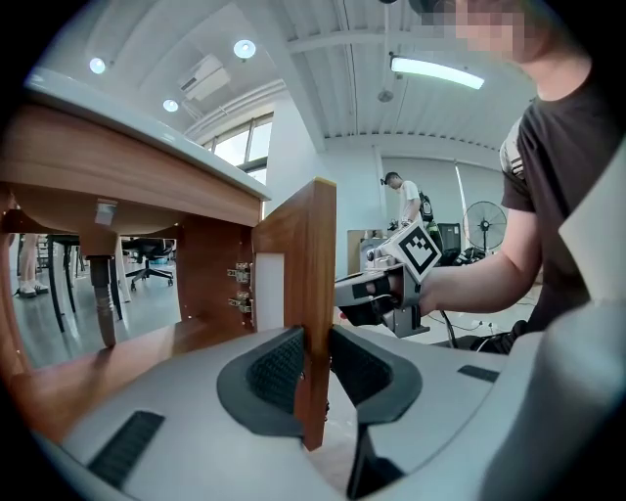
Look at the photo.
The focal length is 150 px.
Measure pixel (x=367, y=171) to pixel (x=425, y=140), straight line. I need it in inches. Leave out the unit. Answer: 59.1
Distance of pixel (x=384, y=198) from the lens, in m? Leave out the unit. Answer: 2.492
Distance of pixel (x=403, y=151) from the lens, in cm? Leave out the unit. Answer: 236.6
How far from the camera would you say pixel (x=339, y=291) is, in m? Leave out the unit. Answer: 0.189
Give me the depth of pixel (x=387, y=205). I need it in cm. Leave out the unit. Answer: 255.2
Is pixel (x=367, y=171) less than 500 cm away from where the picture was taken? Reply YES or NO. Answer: YES
